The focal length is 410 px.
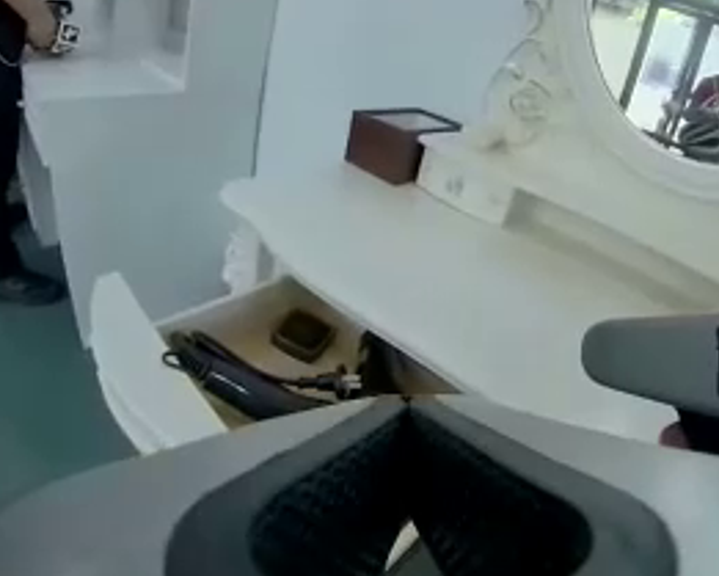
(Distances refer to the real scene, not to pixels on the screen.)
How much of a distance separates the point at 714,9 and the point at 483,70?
393 millimetres

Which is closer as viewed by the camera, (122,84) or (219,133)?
(122,84)

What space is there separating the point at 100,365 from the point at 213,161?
900 mm

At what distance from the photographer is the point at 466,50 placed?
65.9 centimetres

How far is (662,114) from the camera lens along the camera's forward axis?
0.490 m

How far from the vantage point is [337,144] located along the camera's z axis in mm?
966

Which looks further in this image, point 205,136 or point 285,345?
point 205,136

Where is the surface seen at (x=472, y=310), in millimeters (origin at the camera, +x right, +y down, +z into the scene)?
(121, 26, 443)

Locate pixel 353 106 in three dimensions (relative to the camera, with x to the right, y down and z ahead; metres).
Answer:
(-0.017, -0.413, 0.888)

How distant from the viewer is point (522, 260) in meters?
0.545

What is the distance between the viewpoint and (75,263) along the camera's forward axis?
99.5 cm

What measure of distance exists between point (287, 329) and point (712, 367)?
47.2 cm

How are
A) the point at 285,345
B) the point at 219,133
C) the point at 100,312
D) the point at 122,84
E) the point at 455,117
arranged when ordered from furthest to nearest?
the point at 219,133 → the point at 122,84 → the point at 455,117 → the point at 285,345 → the point at 100,312

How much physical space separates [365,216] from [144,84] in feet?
2.570

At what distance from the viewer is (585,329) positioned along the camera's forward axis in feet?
1.449

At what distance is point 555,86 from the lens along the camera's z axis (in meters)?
0.560

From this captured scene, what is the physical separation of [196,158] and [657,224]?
1081mm

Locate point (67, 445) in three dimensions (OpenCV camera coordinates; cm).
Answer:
(-70.5, 40.7, 92.2)

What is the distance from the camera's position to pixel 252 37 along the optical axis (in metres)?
0.965

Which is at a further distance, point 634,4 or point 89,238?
point 89,238

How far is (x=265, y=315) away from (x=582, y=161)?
52.4 cm

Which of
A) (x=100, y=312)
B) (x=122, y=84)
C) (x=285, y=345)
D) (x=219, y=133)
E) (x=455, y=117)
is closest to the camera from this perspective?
(x=100, y=312)

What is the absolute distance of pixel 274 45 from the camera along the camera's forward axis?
101.0 centimetres
